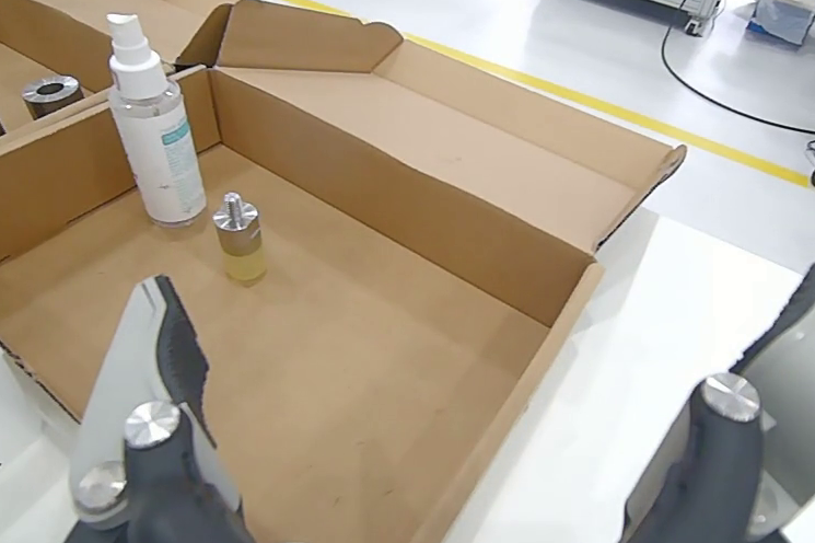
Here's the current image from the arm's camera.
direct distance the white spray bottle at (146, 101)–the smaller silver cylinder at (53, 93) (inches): 5.6
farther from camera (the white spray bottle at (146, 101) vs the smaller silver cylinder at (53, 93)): smaller silver cylinder
